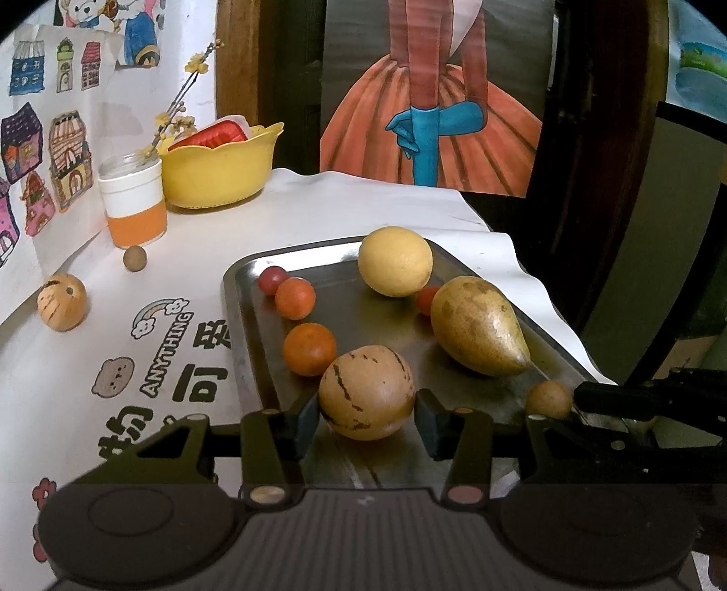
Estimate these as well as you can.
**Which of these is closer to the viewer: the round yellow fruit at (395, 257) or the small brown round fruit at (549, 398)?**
The small brown round fruit.

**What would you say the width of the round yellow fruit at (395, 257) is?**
5.7 centimetres.

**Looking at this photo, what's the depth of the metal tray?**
25.3 centimetres.

